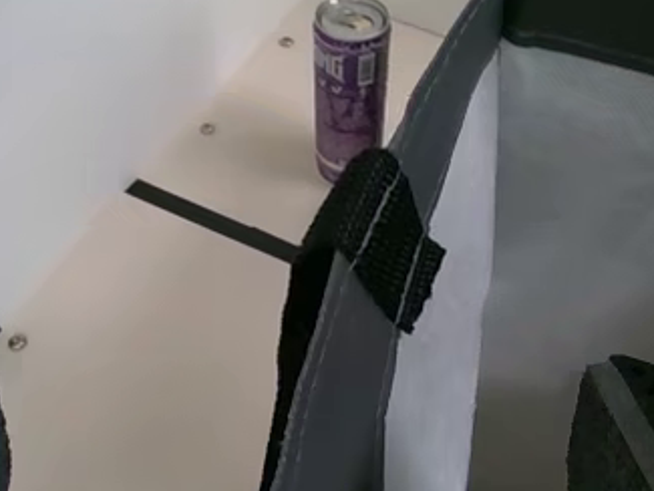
<question>I'm checking: the spot at pixel (602, 324) further than 480 millimetres from the camera?
A. Yes B. No</question>
<answer>B.</answer>
<question>I'm checking: the spot at pixel (161, 409) further than 360 millimetres from the camera?
A. Yes B. No</question>
<answer>A.</answer>
<question>I'm checking: the spot at pixel (115, 164) further than 1600 millimetres from the camera?
A. Yes B. No</question>
<answer>B.</answer>
<question>I'm checking: the spot at pixel (413, 308) further than 100 millimetres from the camera?
A. No B. Yes</question>
<answer>B.</answer>
<question>I'm checking: the spot at pixel (71, 302) further than 250 millimetres from the camera?
A. Yes B. No</question>
<answer>A.</answer>
<question>I'm checking: the spot at pixel (250, 471) further than 200 millimetres from the camera?
A. No B. Yes</question>
<answer>B.</answer>
<question>Work out how far the spot at pixel (218, 401) is from the camera's viewpoint.
A. 560 millimetres B. 946 millimetres</question>
<answer>A.</answer>
